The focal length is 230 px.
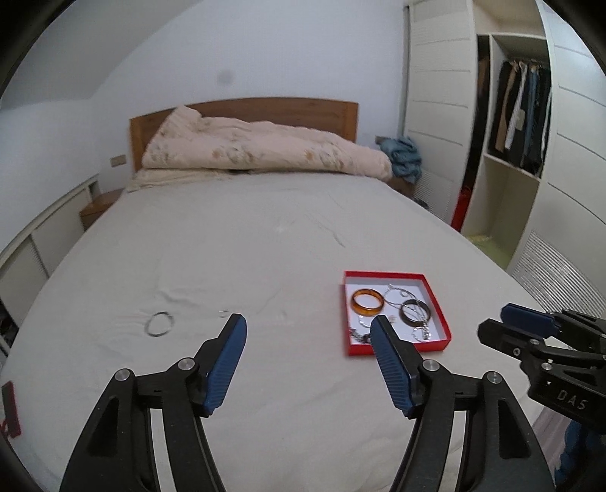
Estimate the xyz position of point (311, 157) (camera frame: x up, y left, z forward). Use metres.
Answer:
(0.603, -0.018, 1.321)

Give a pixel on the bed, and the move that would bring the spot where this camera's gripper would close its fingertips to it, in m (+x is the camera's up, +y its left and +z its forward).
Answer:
(264, 235), offset (0.106, 0.137, 0.602)

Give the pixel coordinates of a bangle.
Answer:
(159, 324)

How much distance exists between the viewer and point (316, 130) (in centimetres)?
154.2

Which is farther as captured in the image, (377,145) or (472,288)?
(377,145)

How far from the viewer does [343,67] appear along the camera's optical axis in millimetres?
1403

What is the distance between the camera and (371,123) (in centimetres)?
174.4

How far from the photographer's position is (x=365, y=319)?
1.506 feet

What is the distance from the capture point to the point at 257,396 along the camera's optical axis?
314 millimetres

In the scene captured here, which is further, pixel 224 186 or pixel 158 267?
pixel 224 186

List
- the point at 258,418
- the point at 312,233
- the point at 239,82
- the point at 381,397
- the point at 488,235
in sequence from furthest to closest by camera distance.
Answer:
the point at 488,235 → the point at 239,82 → the point at 312,233 → the point at 381,397 → the point at 258,418

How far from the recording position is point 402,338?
417 millimetres

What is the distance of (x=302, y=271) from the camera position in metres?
0.586

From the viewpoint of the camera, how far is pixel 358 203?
101.4cm

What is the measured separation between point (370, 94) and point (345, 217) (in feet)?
4.820

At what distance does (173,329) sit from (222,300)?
0.130m

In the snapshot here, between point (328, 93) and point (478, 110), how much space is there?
1147 millimetres

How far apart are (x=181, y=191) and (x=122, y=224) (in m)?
0.402

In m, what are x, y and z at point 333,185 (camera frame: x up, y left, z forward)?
(0.392, -0.135, 1.222)
